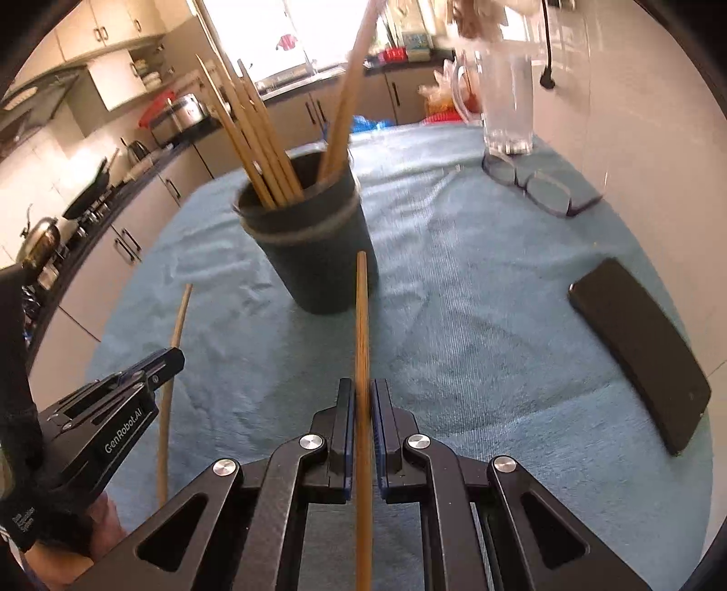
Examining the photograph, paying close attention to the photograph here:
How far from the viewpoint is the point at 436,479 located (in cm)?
6.1

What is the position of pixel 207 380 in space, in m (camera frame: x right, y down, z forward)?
(-0.125, 0.055, 0.203)

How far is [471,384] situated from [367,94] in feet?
4.48

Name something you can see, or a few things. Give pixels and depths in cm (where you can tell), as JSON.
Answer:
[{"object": "dark utensil holder", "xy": [318, 255], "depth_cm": 16.4}, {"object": "glass mug", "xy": [505, 105]}, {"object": "black phone", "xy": [641, 350]}]

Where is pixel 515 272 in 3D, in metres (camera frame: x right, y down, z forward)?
(0.123, -0.033, 0.193)

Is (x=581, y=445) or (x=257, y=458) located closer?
(x=581, y=445)

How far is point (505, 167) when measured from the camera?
0.26m

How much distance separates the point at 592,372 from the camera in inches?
5.19

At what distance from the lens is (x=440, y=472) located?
0.06 meters

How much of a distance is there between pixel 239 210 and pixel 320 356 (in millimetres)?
111

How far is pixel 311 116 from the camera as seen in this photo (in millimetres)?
1104

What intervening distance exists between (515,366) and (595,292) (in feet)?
0.31

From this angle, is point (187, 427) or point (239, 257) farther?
point (239, 257)

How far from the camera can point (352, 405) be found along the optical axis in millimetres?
100

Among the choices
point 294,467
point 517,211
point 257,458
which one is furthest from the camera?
point 517,211

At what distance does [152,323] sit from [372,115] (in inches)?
51.58

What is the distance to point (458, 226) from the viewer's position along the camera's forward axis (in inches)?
9.32

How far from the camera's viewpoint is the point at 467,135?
1.178ft
